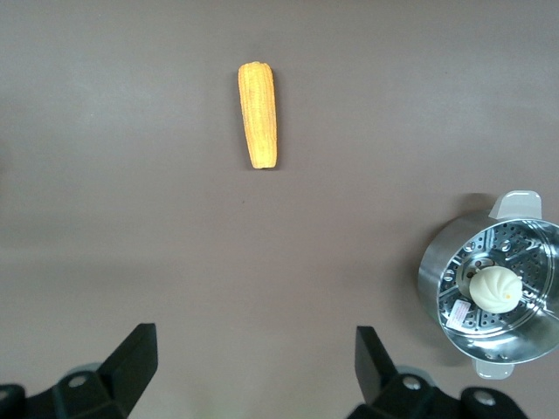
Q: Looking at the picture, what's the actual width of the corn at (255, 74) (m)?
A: 0.049 m
